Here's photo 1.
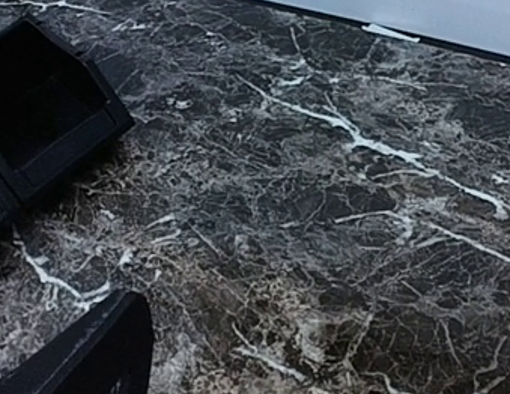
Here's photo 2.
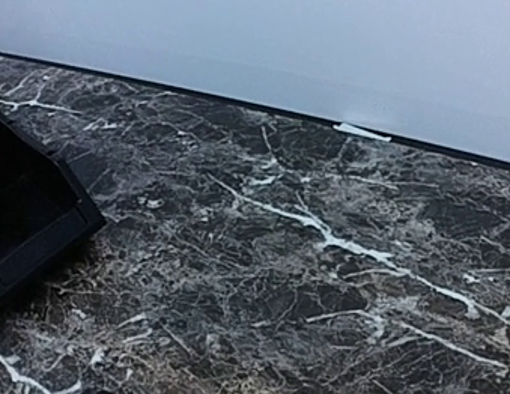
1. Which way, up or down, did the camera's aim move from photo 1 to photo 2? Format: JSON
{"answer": "up"}
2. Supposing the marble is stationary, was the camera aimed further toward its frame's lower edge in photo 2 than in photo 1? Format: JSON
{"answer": "no"}
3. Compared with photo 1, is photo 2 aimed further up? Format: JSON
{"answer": "yes"}
